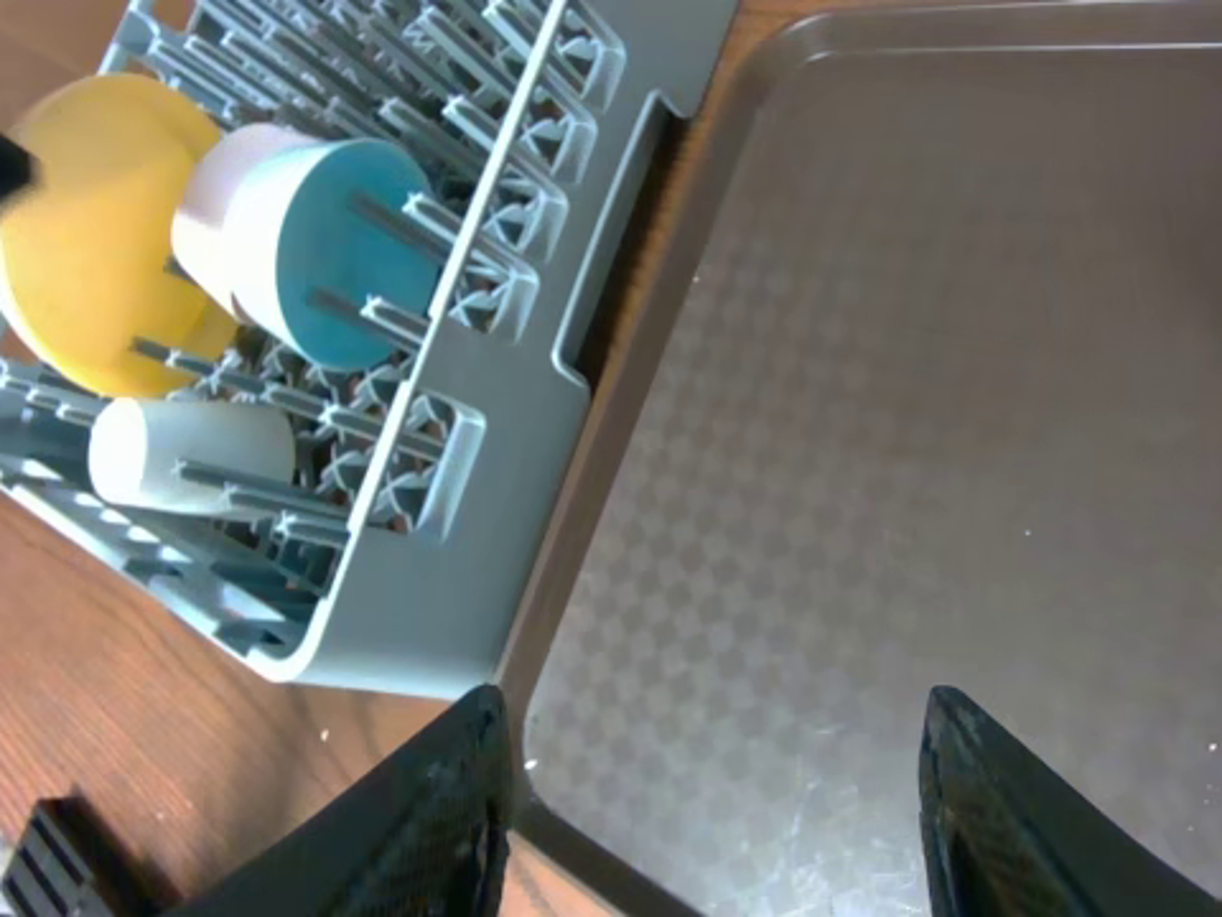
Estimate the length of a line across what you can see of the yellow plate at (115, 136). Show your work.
True size: about 16.6 cm
Edge pixels: (89, 79), (118, 396)
Apparent size = sqrt((118 - 89)^2 + (396 - 79)^2) = 318 px
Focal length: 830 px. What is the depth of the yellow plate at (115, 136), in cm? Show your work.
Distance from the camera = focal length * true size / apparent size = 830 * 16.6 / 318 = 43.3 cm
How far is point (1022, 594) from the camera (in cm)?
29.3
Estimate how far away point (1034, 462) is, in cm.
30.3
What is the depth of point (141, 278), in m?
0.452
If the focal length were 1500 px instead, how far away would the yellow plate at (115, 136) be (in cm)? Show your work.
Distance from the camera = focal length * true size / apparent size = 1500 * 16.6 / 318 = 78.3 cm
